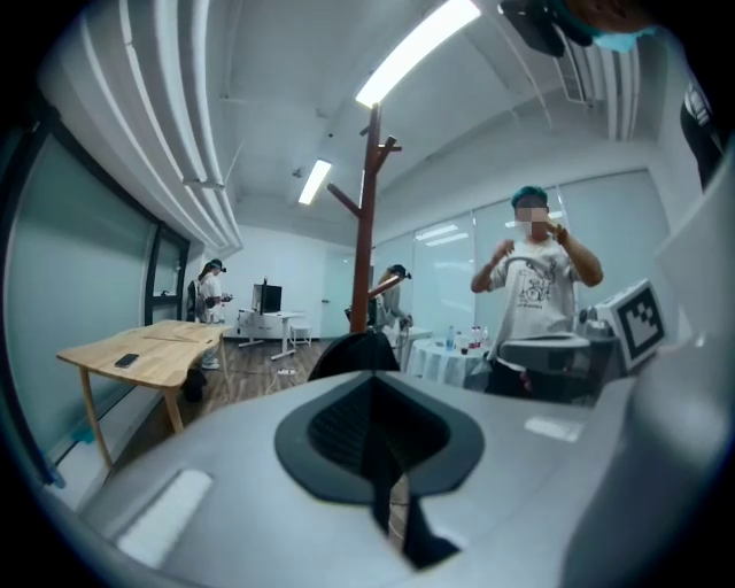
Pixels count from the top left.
Question: Find a brown wooden coat rack. Give the pixel, then the depth in meters.
Answer: column 365, row 229, 0.36 m

Question: Looking at this photo, what's the depth of pixel column 250, row 348?
Answer: around 3.08 m

